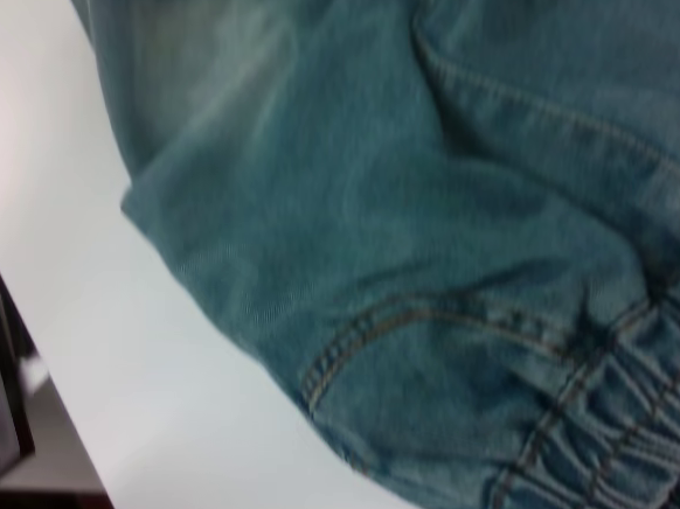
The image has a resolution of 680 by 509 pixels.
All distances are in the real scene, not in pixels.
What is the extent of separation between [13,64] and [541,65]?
36.9 centimetres

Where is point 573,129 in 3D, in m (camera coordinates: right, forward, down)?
(0.086, 0.262, -0.046)

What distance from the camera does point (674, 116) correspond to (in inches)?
9.88

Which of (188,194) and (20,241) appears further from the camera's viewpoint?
(20,241)

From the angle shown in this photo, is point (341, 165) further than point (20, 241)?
No

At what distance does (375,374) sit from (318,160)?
107 mm

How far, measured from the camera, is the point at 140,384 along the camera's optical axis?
34.2 centimetres

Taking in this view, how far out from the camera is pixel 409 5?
0.326m

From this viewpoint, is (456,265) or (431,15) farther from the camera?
(431,15)

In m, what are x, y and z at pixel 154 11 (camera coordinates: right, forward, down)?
(-0.110, 0.425, -0.144)

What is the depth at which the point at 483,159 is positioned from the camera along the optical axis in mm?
273

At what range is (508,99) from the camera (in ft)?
0.915

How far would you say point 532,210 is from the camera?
0.819 ft

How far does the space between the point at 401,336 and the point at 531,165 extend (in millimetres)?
82

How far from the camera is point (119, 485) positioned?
0.329 metres

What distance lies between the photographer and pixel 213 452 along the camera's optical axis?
0.309 meters

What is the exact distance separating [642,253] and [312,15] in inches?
7.93

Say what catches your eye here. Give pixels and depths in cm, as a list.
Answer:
- waist [613,451]: 21.5 cm
